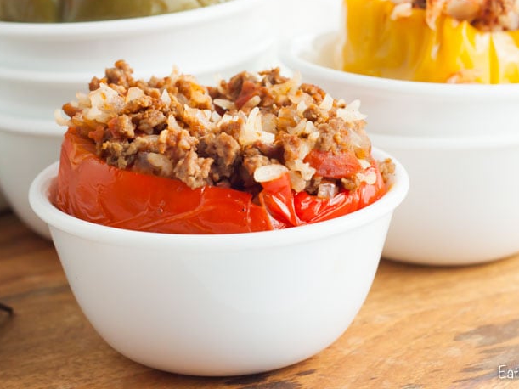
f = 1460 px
Input: distance camera the stuffed red bell pepper seen at <212, 155>
Output: approx. 0.445m
Input: Tell me the distance between the white ceramic bowl seen at <219, 285> and the diced tomato piece seen at <333, 164>.
Output: approx. 0.051m
Input: Depth of the white ceramic bowl seen at <219, 285> from the viewer?
Output: approx. 0.440m
